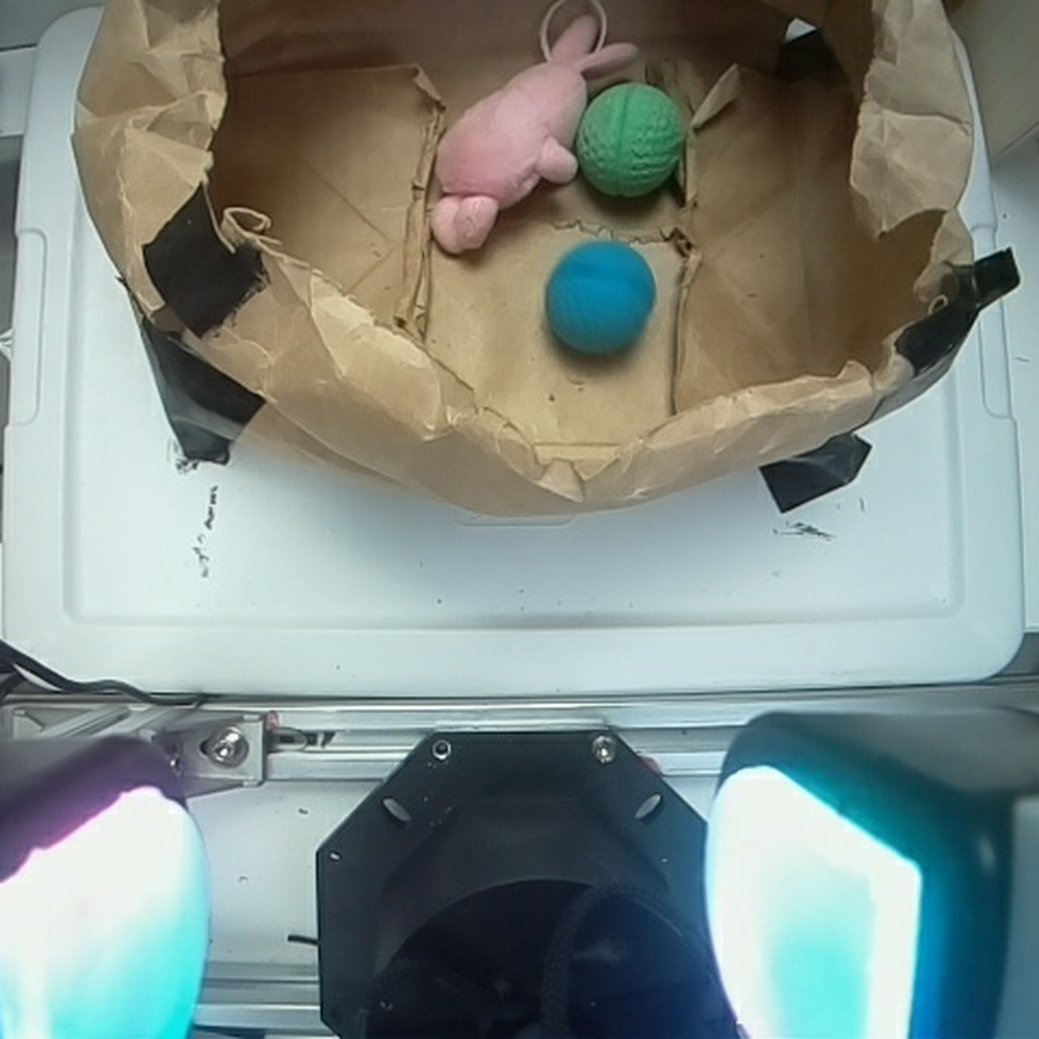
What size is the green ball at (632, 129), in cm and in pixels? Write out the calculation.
Real size ≈ 4.1 cm
Edge pixels: (632, 81), (632, 198)
Size in the image = 198 - 81 = 117 px
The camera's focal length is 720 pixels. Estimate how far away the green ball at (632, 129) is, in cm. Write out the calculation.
Distance = focal length × real size / size in the image = 720 × 4.1 / 117 = 25.2 cm
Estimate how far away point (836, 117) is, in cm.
26.8
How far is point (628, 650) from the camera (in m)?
0.28
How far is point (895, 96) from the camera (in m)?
0.19
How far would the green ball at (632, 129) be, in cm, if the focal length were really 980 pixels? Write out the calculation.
Distance = focal length × real size / size in the image = 980 × 4.1 / 117 = 34.3 cm
